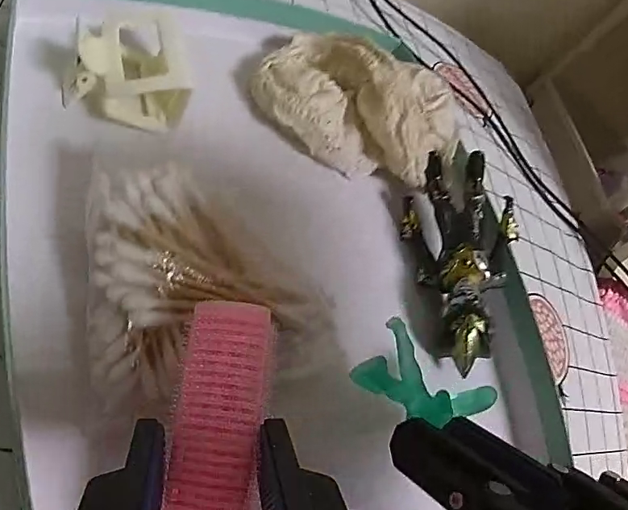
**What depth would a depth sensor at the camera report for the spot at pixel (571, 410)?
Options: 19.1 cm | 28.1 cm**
28.1 cm

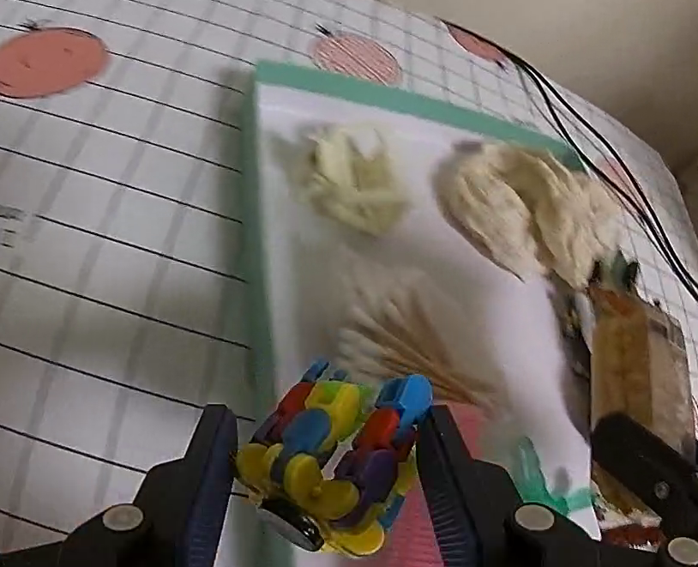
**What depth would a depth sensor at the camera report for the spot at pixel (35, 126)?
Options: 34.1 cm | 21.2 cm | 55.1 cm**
21.2 cm

